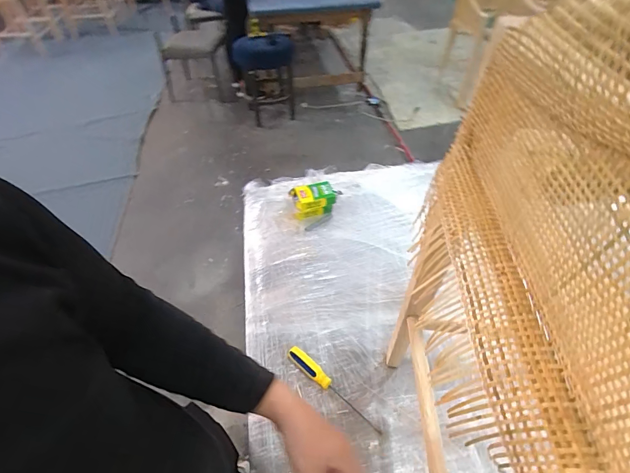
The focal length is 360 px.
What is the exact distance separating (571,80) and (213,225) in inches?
88.60

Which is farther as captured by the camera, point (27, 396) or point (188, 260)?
point (188, 260)

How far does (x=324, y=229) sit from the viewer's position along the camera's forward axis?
1070mm

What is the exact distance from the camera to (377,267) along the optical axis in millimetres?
971

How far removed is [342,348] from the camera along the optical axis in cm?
82.0

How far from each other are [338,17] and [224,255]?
5.886 ft

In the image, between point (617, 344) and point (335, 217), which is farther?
point (335, 217)

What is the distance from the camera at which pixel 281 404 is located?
461 mm

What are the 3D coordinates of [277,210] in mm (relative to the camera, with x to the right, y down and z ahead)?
(-120, -83, 1122)

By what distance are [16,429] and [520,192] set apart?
35.8 centimetres

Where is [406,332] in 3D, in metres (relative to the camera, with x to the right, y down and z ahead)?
(0.167, 0.177, 0.651)

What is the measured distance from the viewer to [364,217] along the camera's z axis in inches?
43.09

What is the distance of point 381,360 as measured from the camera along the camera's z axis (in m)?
0.79

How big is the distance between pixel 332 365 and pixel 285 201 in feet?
1.84

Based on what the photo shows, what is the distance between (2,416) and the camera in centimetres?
20.7

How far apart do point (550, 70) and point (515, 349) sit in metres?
0.16

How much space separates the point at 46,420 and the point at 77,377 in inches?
1.28

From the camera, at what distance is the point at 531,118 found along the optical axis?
0.795ft

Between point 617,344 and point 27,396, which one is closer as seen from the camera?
point 617,344

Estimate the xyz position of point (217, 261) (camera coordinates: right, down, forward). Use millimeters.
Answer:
(-563, 144, 2052)

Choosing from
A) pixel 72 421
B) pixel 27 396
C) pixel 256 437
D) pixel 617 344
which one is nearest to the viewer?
pixel 617 344

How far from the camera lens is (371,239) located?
3.400 ft

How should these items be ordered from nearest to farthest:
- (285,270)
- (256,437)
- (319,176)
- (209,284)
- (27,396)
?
(27,396) < (256,437) < (285,270) < (319,176) < (209,284)
